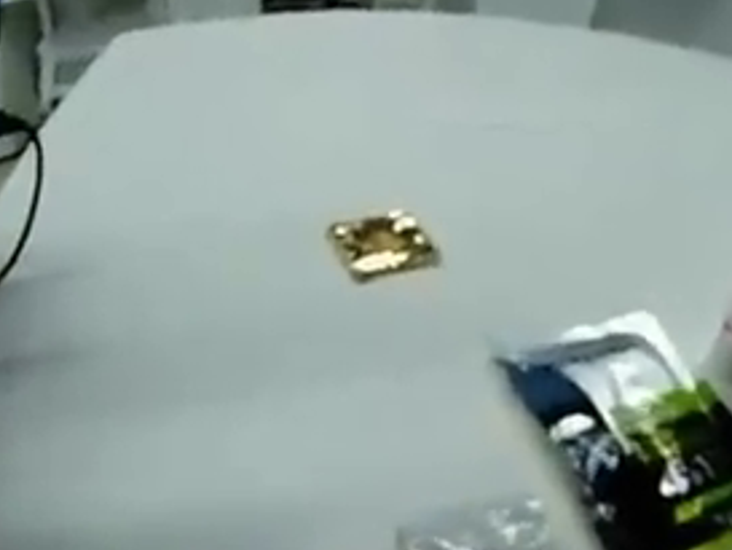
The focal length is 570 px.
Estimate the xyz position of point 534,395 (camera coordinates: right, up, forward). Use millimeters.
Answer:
(87, -63, 281)

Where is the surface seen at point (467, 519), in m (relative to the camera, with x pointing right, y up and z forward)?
(0.041, -0.107, 0.231)

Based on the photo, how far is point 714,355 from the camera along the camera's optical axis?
0.985 ft

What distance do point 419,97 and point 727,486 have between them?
21.31 inches

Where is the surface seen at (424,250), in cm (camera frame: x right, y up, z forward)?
(4.1, 1.7, 39.4)

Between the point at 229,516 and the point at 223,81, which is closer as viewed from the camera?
the point at 229,516

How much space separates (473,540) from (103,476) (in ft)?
0.59

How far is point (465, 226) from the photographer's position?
0.42 metres

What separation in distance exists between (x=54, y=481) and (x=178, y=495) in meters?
0.07

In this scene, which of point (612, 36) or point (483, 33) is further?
point (612, 36)

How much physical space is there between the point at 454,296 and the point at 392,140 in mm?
238

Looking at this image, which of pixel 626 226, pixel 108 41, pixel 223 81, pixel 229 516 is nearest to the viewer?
pixel 229 516

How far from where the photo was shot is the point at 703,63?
1088mm

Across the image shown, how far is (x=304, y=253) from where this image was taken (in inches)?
15.32

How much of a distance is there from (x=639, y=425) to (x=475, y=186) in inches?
10.41

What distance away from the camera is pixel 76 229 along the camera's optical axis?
16.49 inches

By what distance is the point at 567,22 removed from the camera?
2.85 metres

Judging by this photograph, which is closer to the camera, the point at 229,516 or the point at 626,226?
the point at 229,516

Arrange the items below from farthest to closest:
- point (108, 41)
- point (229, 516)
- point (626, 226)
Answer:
point (108, 41)
point (626, 226)
point (229, 516)

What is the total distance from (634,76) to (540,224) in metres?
0.61

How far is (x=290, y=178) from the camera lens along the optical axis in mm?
477

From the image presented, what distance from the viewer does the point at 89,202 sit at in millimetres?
451

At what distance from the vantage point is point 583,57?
2.964ft
